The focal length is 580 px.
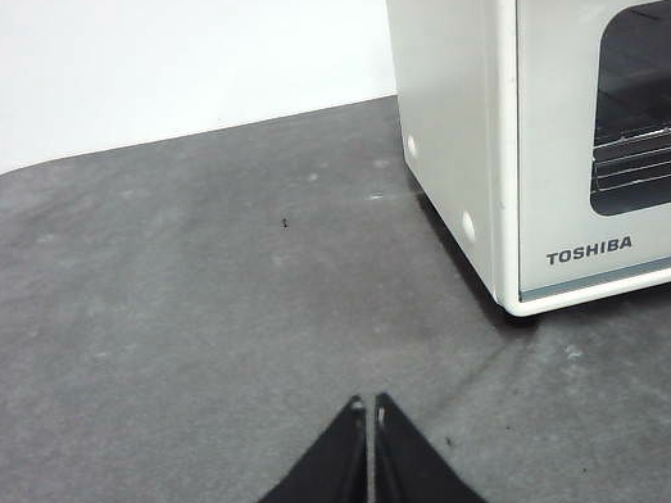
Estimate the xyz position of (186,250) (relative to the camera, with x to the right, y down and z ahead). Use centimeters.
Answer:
(-11.3, 0.0, 45.2)

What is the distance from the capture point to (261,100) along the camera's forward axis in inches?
26.93

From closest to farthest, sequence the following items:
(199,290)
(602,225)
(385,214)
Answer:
1. (602,225)
2. (199,290)
3. (385,214)

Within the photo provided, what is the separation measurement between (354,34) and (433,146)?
361 millimetres

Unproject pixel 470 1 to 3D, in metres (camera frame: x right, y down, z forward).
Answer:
(0.052, -0.097, 0.228)

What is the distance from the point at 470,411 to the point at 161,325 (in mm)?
203

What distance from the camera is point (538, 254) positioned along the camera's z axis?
263 millimetres

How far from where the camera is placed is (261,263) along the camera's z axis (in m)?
0.417

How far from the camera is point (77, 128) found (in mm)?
684

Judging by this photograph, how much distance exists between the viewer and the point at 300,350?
1.070 feet

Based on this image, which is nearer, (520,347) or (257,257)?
(520,347)

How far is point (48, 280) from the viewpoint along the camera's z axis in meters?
0.451

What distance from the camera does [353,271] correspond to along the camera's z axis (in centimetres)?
38.8

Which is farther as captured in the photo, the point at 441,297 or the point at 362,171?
the point at 362,171

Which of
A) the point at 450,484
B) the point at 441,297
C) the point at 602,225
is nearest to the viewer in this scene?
the point at 450,484

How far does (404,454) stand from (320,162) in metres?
0.486

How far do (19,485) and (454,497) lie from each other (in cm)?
27.1

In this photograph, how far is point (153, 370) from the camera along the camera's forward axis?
0.336 metres

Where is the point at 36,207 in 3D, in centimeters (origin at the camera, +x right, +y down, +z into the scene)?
(-28.5, -4.2, 58.2)

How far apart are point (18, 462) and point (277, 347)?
0.137m

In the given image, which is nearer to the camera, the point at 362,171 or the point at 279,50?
the point at 362,171

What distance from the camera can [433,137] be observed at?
1.114 feet

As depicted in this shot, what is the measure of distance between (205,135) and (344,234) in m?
0.319
